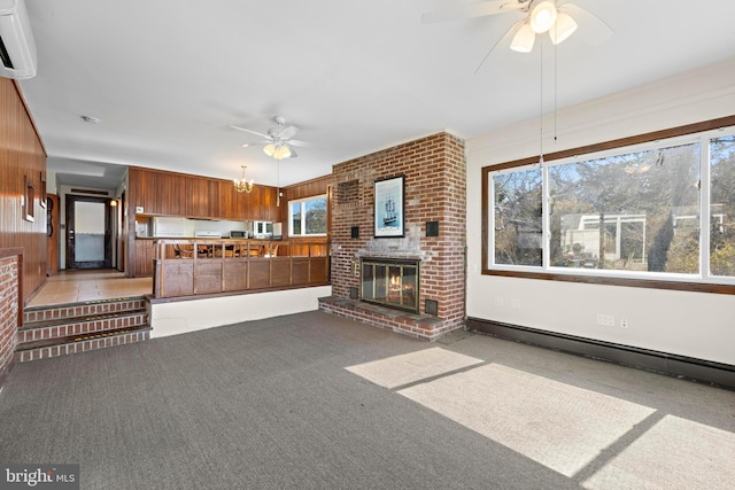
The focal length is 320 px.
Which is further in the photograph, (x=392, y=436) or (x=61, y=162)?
(x=61, y=162)

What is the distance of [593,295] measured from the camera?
139 inches

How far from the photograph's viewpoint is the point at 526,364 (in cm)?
328

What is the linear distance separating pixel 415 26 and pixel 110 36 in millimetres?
2343

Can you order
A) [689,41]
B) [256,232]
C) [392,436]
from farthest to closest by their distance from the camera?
[256,232]
[689,41]
[392,436]

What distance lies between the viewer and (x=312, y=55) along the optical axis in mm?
2695

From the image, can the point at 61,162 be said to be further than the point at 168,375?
Yes

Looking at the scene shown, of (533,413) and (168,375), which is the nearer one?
(533,413)

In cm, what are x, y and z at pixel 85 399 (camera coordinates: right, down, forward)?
(-220, 121, 246)

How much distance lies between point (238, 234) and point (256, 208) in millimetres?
868

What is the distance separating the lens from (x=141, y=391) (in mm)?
2609

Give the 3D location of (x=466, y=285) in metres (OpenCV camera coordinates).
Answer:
(1.47, 0.59, 4.65)

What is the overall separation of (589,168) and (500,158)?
1.07 metres

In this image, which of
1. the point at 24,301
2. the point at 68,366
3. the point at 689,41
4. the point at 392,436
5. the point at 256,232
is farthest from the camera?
the point at 256,232

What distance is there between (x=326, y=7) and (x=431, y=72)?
3.90ft

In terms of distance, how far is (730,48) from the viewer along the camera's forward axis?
2.57 m

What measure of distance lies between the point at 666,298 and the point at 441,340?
2.31 metres

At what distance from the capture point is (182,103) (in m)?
3.61

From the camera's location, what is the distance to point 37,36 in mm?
2426

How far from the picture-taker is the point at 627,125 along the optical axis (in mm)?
3324

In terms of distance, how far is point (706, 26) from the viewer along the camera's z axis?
2.32 m

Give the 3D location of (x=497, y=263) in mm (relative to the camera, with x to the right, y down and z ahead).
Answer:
(1836, 259, 4441)

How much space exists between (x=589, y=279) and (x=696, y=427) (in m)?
1.68
